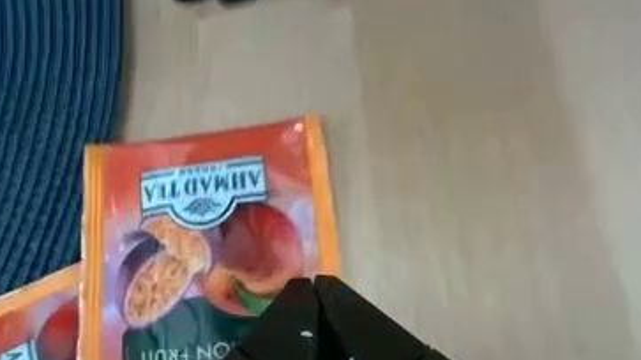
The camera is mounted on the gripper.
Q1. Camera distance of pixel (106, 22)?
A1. 18.9 centimeters

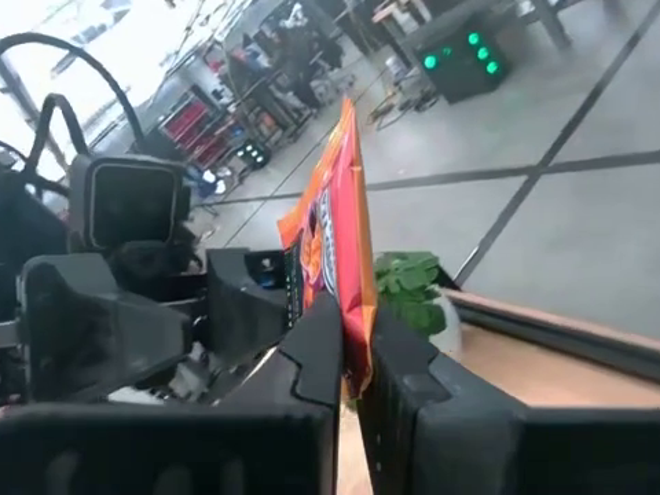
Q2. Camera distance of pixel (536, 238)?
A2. 176.3 centimeters

